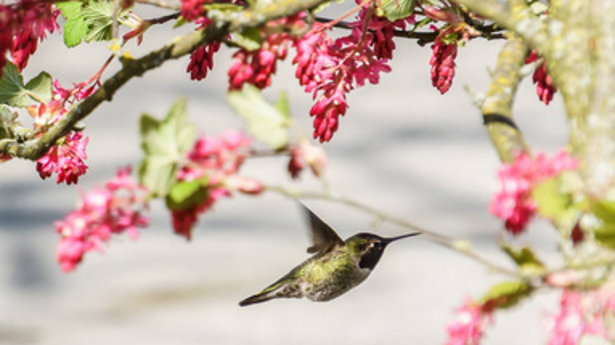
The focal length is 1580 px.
Operator: What gripper opening do I need for the drooping flower cluster at (341, 66)? No need to be exact. Reply in plain English.
Robot: Roughly 0.04 m.
Operator: How long does the hummingbird measure from end to end? No need to be exact. Reply in plain English.
Robot: close to 0.11 m
Operator: whats closer to the camera the hummingbird or the drooping flower cluster at (341, 66)
Reply in plain English.
Robot: That's the drooping flower cluster.
